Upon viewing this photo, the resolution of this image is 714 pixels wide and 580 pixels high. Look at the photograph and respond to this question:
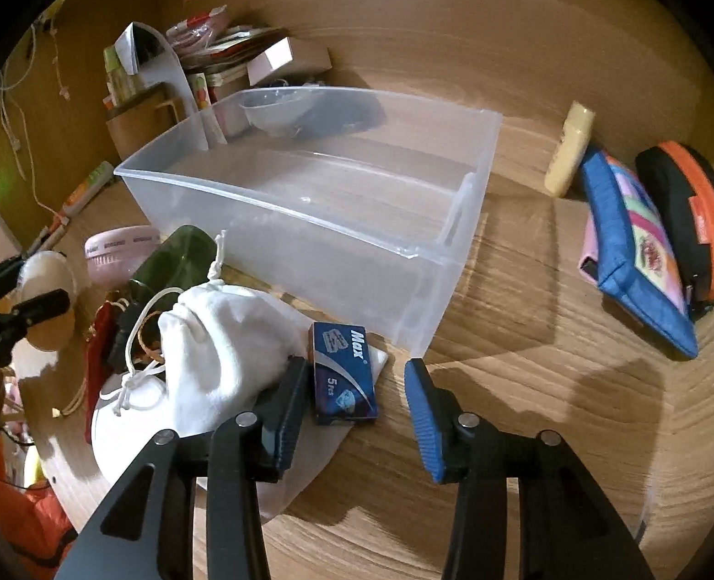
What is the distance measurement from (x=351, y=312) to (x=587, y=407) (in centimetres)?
15.0

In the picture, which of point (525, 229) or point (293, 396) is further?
point (525, 229)

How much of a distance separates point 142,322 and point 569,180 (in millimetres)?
348

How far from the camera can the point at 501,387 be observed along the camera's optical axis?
4.97 inches

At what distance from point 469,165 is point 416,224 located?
0.224ft

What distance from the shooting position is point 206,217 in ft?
0.44

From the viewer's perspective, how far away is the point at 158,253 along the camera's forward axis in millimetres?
136

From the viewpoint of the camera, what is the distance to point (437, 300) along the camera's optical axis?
9.4 centimetres

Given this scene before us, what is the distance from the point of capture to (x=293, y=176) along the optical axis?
0.778 feet

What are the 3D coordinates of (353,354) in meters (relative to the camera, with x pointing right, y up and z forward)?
(-0.001, -0.029, 0.125)

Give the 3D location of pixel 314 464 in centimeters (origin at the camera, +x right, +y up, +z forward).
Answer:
(-1.8, -7.5, 10.3)

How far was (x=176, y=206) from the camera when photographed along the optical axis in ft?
0.47

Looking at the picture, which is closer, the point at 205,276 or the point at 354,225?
the point at 354,225

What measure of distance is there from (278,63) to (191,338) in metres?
0.29

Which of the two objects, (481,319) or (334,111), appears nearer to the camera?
(481,319)

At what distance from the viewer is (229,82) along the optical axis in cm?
23.7

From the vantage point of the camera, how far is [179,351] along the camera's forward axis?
0.09m

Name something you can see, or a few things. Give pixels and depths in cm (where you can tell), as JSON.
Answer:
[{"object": "orange-black case", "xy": [684, 212]}, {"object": "white bag", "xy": [222, 340], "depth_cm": 9.5}, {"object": "cream bottle", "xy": [567, 148], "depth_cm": 18.3}, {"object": "bin", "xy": [313, 207]}, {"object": "blue pouch", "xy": [634, 258]}]
